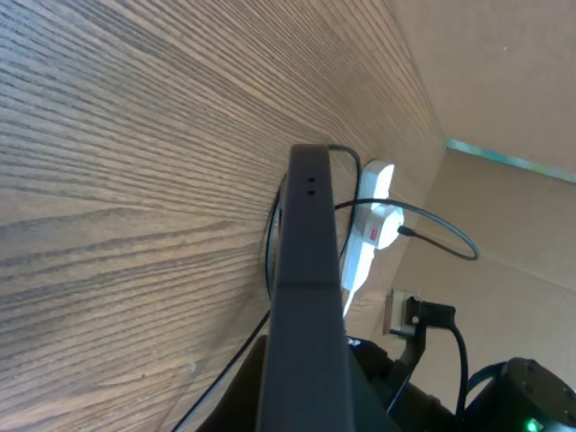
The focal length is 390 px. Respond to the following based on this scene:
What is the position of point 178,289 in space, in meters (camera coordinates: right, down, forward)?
(-0.081, 0.054, 0.285)

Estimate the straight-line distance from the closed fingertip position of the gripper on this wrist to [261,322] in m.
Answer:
0.34

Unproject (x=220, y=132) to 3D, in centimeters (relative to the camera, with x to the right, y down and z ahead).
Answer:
(-4.6, -5.6, 26.4)

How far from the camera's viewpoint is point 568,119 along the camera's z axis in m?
0.54

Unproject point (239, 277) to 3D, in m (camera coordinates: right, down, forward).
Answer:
(-0.044, 0.056, 0.352)

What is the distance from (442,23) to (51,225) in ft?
1.38

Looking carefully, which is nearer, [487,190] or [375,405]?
[375,405]

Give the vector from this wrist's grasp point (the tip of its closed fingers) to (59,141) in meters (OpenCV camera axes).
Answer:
(-0.102, -0.068, 0.081)

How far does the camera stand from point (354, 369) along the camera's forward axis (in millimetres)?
83

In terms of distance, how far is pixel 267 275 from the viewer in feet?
1.28

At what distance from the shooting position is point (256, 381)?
0.07 m

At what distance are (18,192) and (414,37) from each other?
0.46 metres

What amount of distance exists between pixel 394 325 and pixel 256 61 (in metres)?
0.24

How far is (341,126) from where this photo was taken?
418mm

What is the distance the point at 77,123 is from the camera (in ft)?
0.59

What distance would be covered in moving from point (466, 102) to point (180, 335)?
0.56 metres

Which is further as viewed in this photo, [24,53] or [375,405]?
[24,53]

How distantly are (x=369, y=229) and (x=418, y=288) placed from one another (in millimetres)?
499

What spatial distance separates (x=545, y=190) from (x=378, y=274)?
1.356 ft

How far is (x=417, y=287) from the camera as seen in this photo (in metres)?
0.95

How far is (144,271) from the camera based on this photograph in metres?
0.25

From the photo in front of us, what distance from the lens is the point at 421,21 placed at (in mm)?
430

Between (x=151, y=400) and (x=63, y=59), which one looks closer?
(x=63, y=59)

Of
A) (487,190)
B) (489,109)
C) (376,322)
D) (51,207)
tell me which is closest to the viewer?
(51,207)

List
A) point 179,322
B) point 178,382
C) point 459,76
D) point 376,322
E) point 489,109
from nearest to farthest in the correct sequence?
point 179,322 → point 178,382 → point 459,76 → point 489,109 → point 376,322

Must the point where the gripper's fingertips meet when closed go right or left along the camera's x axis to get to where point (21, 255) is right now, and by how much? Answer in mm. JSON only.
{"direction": "left", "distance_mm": 123}

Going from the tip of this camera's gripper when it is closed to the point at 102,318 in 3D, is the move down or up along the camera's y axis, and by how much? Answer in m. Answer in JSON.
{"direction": "down", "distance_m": 0.028}
